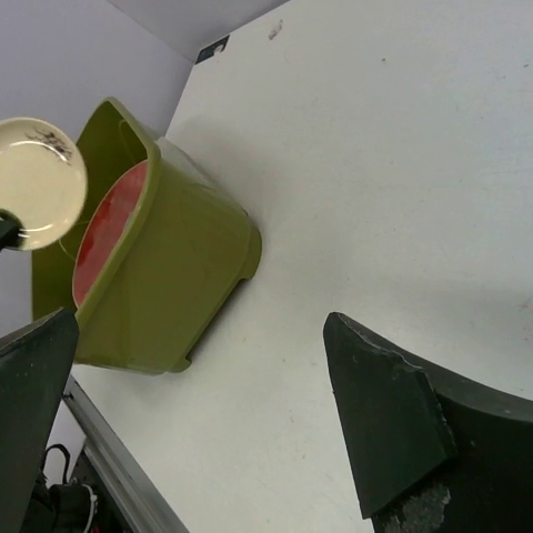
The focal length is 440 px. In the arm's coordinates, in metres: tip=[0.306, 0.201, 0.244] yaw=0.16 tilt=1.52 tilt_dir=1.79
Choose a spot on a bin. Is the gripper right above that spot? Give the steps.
Bin: pixel (189, 243)
Where the gripper would land: (485, 434)
Error right in the image ≈ -0.176 m
Error up in the image ≈ 0.201 m
Image right, in the arm's axes = (cos(yaw), sin(yaw)) = (cos(0.16), sin(0.16)) = (0.987, 0.159)
Image up, in the arm's axes = (-sin(yaw), cos(yaw)) = (-0.159, 0.987)
Move = error right × image right + error up × image up = -0.176 × (0.987, 0.159) + 0.201 × (-0.159, 0.987) = (-0.206, 0.170) m
Target = tip + move = (0.306, 0.201) + (-0.206, 0.170) = (0.100, 0.371) m
Length of the move = √((-0.206)² + 0.170²) = 0.267 m
Lined up (within 0.02 m)? 0.267 ≥ 0.02, so no
